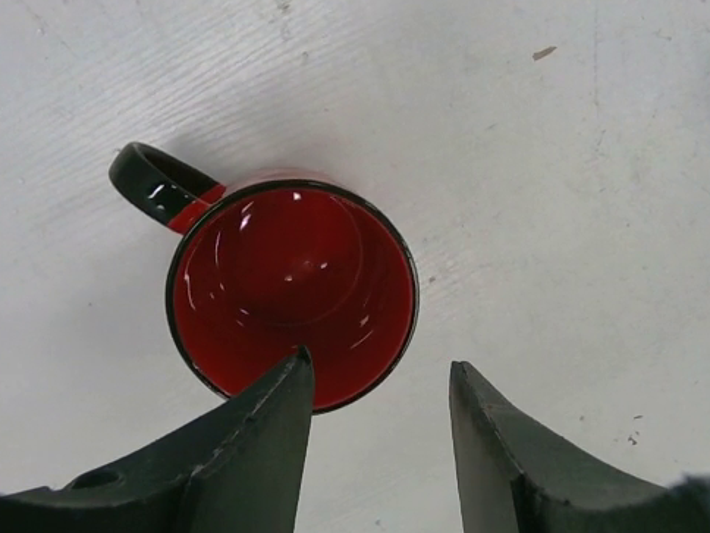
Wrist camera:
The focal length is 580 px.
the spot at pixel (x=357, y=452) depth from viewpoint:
32.0 centimetres
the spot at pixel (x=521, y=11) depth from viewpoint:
27.3 centimetres
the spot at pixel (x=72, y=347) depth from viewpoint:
28.5 centimetres
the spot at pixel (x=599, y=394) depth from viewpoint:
33.3 centimetres
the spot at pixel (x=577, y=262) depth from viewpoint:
30.9 centimetres
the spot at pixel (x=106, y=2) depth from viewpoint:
25.1 centimetres
